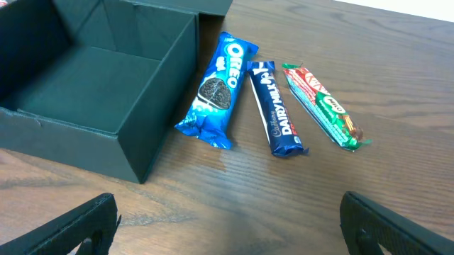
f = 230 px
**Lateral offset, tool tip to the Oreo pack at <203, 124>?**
Measured sideways from the fingers, the position of the Oreo pack at <203, 124> is 0.8 inches to the left.

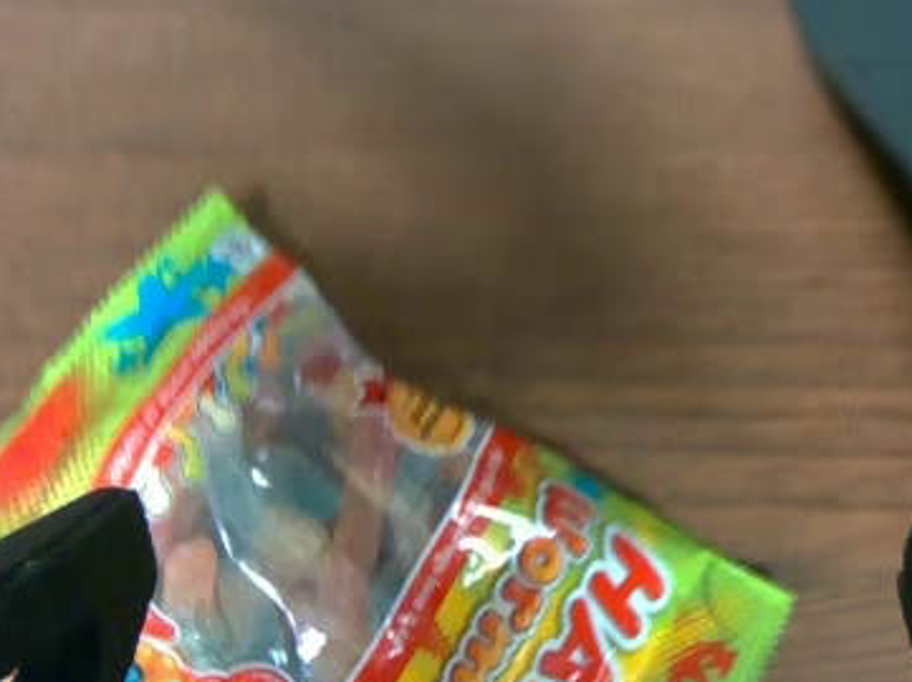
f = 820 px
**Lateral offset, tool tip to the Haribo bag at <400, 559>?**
Measured sideways from the fingers, the position of the Haribo bag is 1.1 inches to the left.

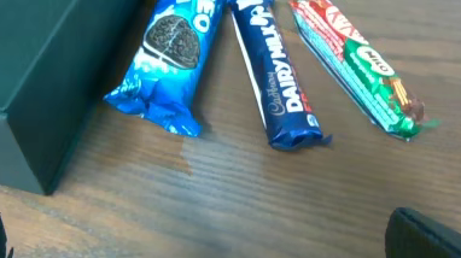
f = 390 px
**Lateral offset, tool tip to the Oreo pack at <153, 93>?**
Measured sideways from the fingers, the position of the Oreo pack at <153, 93> is 0.8 inches to the left.

